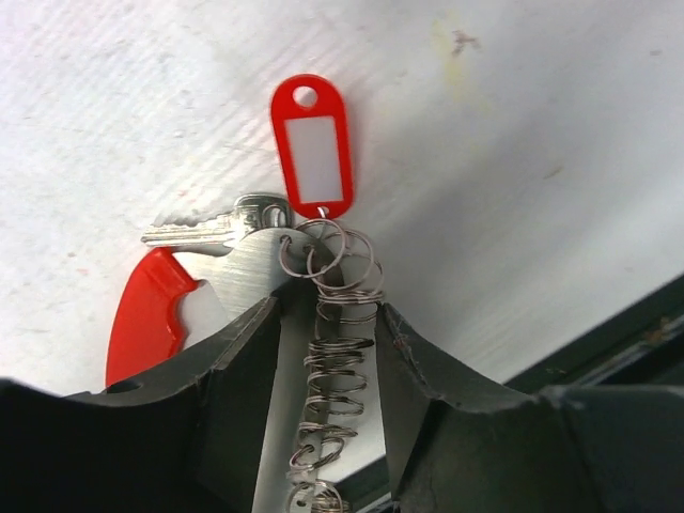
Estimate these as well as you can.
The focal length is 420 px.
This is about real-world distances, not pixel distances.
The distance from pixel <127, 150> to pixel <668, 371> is 21.1 cm.
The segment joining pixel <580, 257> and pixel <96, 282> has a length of 17.6 cm.
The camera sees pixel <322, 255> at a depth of 14.4 cm.
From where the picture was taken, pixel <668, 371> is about 15.5 cm away.
